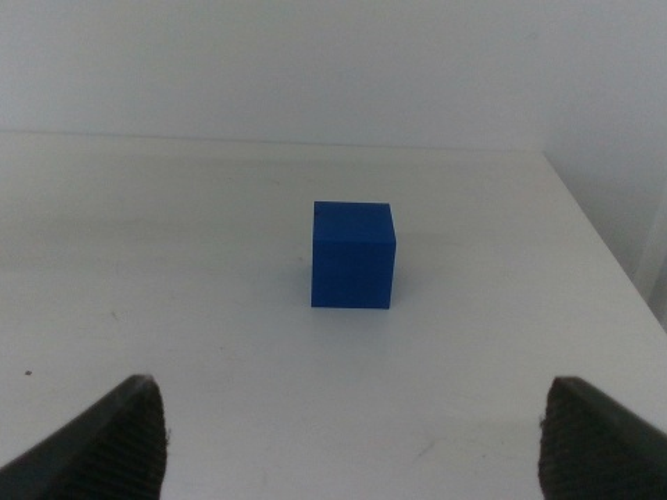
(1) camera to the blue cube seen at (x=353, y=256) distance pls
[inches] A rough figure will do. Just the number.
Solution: 15
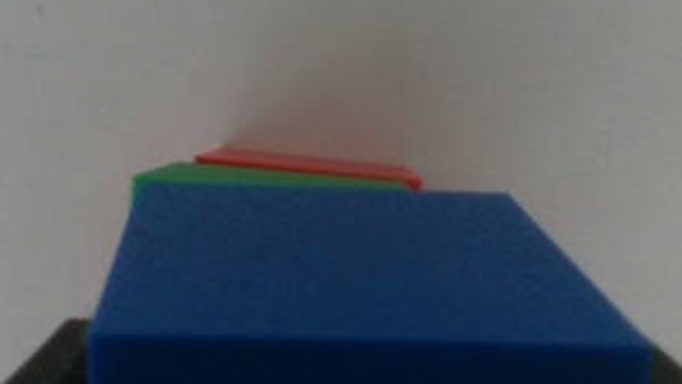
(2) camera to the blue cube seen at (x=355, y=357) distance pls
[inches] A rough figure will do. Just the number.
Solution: 4
